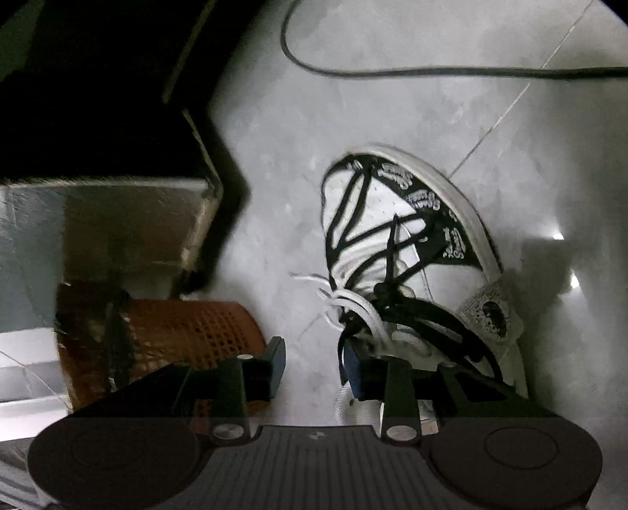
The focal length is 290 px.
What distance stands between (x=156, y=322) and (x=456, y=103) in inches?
15.15

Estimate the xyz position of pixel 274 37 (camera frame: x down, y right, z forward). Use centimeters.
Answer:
(-38.0, -6.2, 34.1)

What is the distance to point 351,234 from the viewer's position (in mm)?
216

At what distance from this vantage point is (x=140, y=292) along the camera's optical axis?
0.426 meters

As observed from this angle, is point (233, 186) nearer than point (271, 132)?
No

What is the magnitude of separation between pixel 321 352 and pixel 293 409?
11.4 centimetres

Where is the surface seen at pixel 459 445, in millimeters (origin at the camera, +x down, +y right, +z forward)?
(36, 31, 49)

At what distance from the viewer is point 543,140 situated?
0.475ft

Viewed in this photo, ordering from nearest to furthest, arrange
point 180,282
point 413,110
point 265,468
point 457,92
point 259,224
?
point 265,468 → point 457,92 → point 413,110 → point 259,224 → point 180,282

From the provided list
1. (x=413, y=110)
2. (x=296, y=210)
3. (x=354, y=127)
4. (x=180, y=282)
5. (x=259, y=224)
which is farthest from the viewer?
(x=180, y=282)

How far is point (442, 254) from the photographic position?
0.180 meters

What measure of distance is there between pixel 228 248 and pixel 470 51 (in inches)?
16.69

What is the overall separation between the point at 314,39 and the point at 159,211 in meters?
0.307

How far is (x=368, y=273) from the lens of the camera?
20.3 centimetres

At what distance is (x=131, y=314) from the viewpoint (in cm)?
29.3

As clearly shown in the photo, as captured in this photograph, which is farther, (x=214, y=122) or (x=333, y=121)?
(x=214, y=122)

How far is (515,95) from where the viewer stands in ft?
0.496

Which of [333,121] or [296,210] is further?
[296,210]

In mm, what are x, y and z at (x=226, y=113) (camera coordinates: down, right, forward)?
(-295, -156, 445)

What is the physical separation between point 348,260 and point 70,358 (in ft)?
0.872

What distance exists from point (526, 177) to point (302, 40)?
0.335 meters

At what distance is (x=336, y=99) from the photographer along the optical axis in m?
0.277

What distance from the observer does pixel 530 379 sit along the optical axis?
16.8 centimetres
